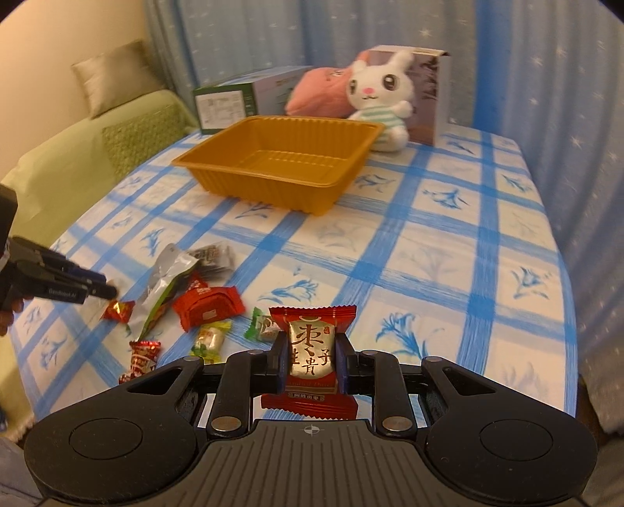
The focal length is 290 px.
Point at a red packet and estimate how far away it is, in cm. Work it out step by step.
Position in the image: (210, 306)
Edges: (202, 287), (213, 321)
Span in the image = √((213 − 202)² + (321 − 287)²) = 36 px
Actual span ≈ 3.3 cm
Depth = focal length × actual span / span in the image = 290 × 3.3 / 36 = 26.6 cm
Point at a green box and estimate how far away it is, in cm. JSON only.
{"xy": [226, 103], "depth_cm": 56.5}
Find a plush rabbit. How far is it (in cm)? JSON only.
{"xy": [382, 101], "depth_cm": 41.0}
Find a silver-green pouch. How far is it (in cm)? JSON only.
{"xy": [168, 281], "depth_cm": 27.1}
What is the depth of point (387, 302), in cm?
26.3
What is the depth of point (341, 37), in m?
0.633
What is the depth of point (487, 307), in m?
0.242
